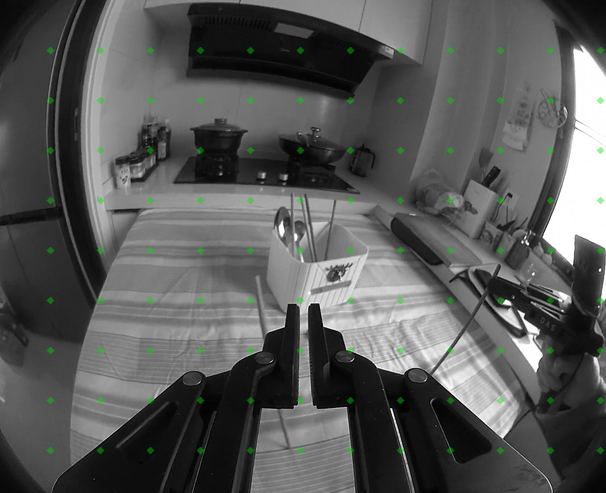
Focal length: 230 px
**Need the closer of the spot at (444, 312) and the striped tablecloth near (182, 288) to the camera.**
striped tablecloth near (182, 288)

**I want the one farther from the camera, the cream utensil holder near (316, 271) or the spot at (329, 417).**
cream utensil holder near (316, 271)

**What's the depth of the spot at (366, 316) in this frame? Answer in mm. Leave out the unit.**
460

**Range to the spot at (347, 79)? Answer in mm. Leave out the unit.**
961

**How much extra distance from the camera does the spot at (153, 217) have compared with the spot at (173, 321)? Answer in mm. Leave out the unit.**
258

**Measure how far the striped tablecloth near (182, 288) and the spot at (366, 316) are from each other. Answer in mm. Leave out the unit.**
377

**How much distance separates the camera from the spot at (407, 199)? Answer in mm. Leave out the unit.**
1054

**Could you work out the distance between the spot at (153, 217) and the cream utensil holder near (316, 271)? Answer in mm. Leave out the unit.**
546

